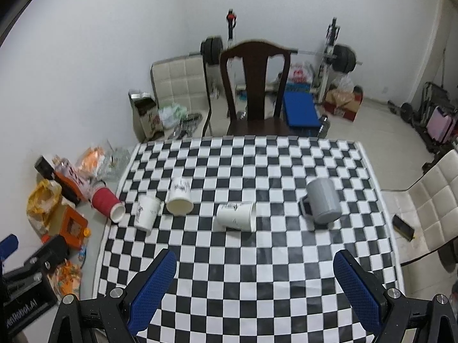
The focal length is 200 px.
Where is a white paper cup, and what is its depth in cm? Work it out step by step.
Pixel: (233, 215)
Endpoints: (236, 203), (236, 228)
Span in pixels = 228 - 203 = 25 px
Real span ≈ 6.1 cm
Depth = focal length · real span / span in pixels = 200 · 6.1 / 25 = 48.8 cm
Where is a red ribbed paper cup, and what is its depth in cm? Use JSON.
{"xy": [104, 201], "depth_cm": 46.0}
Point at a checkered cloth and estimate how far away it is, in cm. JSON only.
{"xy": [260, 297], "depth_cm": 40.5}
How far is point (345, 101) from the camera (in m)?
1.708
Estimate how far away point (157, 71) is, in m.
1.038
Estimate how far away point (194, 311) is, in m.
0.384
